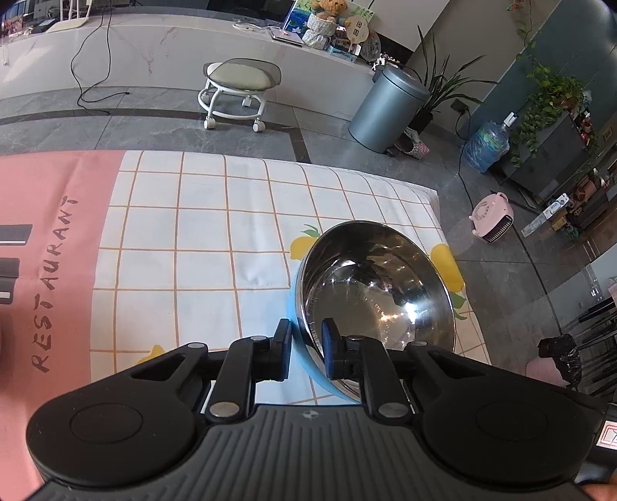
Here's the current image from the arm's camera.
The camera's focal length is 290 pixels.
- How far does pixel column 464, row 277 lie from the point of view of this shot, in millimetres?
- Approx. 1037 millimetres.
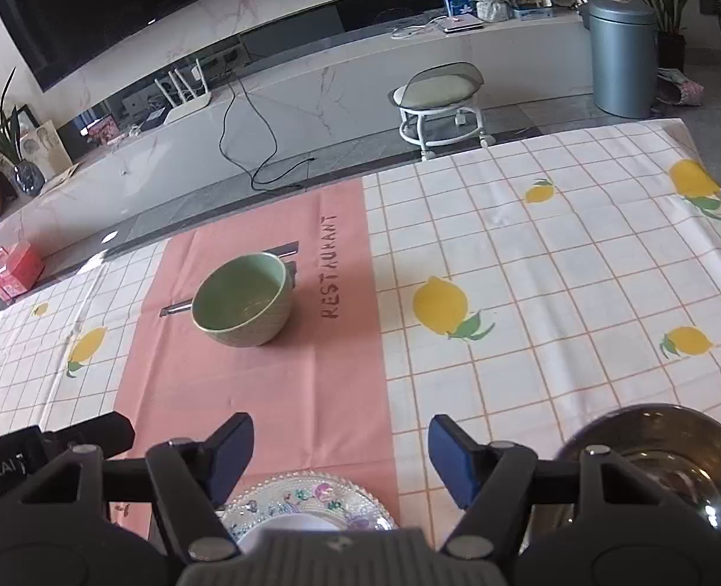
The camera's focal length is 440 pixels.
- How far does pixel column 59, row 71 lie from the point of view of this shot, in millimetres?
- Approx. 1275 millimetres.
